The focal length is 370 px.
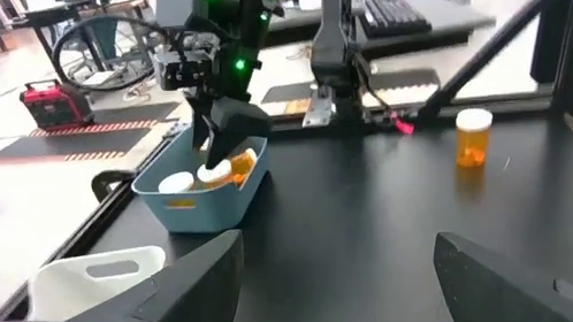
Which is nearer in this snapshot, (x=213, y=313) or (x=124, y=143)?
(x=213, y=313)

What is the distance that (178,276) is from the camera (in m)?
0.07

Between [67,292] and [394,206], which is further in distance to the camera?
[394,206]

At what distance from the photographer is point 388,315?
0.34 m

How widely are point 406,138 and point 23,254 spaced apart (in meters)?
2.10

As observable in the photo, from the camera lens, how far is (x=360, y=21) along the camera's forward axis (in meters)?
1.01

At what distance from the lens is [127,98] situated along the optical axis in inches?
151.09

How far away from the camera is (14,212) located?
2.33 metres

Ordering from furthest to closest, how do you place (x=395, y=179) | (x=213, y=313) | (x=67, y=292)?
1. (x=395, y=179)
2. (x=67, y=292)
3. (x=213, y=313)

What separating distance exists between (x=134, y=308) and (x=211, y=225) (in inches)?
17.05

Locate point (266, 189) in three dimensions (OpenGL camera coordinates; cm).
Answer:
(-3.0, -4.3, -56.6)

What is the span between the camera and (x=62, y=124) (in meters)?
3.40

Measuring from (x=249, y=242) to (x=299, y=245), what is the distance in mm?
67

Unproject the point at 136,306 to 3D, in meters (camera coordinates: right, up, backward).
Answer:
(-0.025, -0.024, -0.062)

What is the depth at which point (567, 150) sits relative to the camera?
498 millimetres

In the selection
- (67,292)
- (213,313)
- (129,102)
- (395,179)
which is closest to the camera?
(213,313)

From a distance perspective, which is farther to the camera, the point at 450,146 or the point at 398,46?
the point at 398,46

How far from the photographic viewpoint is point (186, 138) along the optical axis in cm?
62.6

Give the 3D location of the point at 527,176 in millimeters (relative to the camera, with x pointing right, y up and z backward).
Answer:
(316, -20, -468)

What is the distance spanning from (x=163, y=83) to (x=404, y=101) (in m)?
0.45

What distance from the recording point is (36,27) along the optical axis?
142.30 inches

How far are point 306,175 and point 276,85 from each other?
284.3cm

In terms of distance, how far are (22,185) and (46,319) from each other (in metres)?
2.73
